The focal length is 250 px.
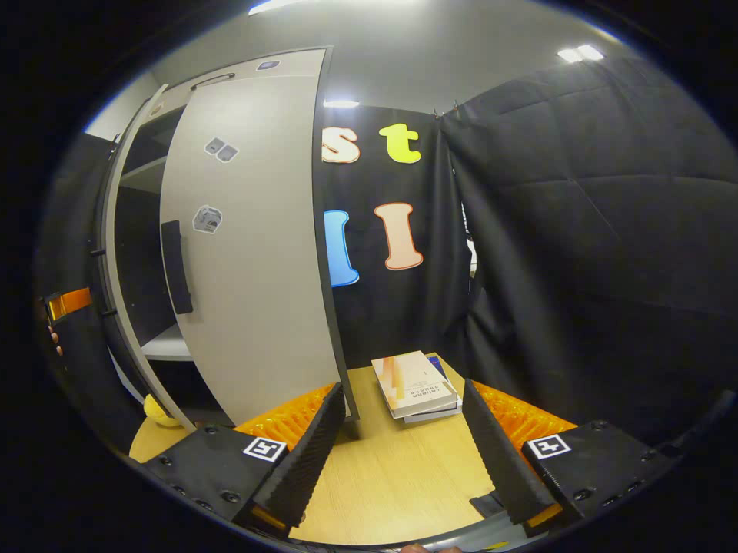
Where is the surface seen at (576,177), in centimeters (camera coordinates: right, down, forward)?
(56.1, -32.5, 43.7)

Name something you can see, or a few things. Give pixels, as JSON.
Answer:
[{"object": "white shelf", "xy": [166, 346]}]

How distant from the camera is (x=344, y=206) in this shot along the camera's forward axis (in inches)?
35.09

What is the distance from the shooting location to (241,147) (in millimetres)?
305

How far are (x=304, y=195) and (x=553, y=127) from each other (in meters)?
0.756

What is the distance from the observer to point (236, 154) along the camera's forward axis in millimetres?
305

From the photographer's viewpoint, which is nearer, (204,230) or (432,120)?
(204,230)

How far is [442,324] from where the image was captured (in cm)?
103.4

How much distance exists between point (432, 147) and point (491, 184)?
0.436 metres

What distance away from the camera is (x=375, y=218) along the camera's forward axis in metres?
0.941

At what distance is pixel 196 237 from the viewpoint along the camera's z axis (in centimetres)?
31.4

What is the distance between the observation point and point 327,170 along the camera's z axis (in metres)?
0.863

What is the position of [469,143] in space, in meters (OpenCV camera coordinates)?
(0.408, -0.664, 0.842)

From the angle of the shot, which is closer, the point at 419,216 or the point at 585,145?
the point at 585,145

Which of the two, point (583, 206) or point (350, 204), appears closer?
point (583, 206)

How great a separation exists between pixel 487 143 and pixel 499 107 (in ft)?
0.626

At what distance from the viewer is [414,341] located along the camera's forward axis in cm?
102.0

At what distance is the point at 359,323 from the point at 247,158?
0.758 m
